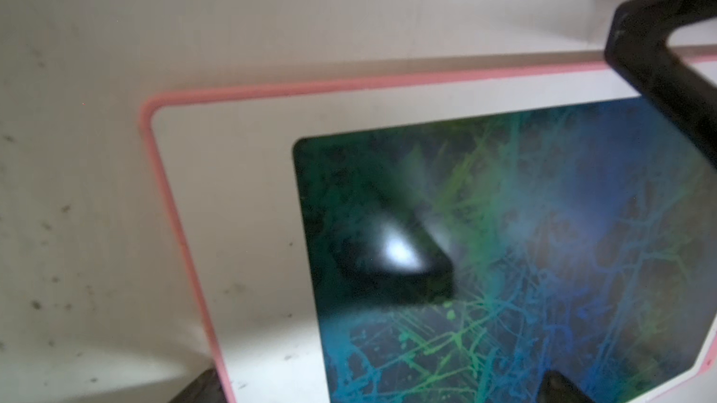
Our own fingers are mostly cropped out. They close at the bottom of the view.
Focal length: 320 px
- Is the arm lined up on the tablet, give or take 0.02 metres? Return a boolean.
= false
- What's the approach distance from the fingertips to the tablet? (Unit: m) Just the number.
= 0.021
